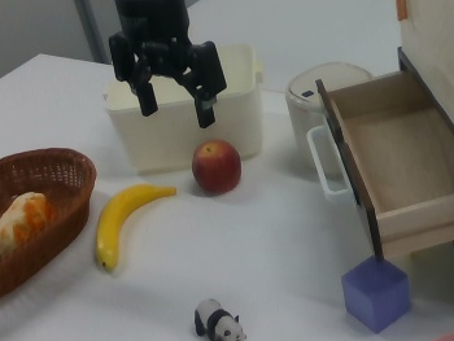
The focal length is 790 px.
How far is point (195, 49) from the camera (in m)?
0.860
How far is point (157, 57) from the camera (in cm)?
88.6
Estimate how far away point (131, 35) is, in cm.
86.3
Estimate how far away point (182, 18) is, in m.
0.873
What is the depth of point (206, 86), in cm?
87.8
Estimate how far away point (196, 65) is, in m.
0.870
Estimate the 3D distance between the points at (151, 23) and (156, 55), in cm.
5.4
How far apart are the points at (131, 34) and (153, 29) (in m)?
0.027
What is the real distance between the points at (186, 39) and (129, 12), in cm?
6.9
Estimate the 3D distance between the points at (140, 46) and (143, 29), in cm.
5.4
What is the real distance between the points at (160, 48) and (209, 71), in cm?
6.6
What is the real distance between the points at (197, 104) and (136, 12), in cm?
12.4
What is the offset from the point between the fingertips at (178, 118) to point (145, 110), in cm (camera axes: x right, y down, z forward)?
-4.2, -1.0, 1.2
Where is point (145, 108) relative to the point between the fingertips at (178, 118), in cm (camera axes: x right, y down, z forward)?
-4.2, -1.3, 1.1
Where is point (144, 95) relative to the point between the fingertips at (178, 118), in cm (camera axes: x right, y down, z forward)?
-4.2, -2.9, 0.5
